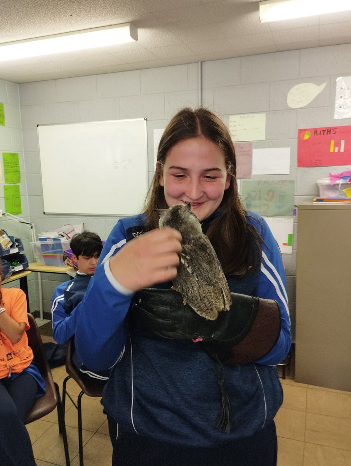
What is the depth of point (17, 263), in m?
3.736
